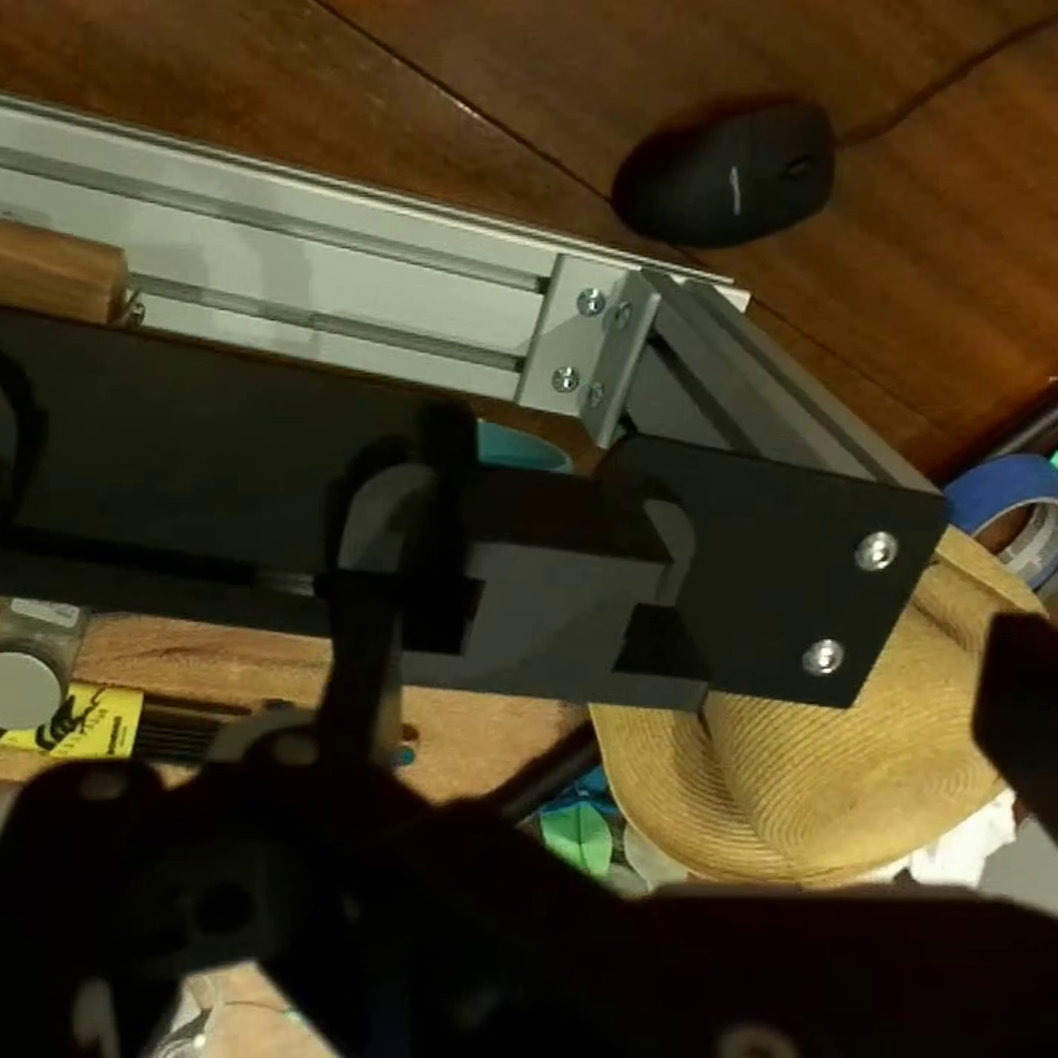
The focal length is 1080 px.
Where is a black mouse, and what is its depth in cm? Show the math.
Location: (725, 181)
Endpoints: (615, 208), (833, 156)
Span in pixels = √((833 − 615)² + (208 − 156)²) = 224 px
Physical span ≈ 10.7 cm
Depth = focal length × physical span / span in pixels = 1080 × 10.7 / 224 = 51.6 cm
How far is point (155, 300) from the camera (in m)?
0.484
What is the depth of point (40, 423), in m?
0.269
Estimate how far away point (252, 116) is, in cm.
49.0
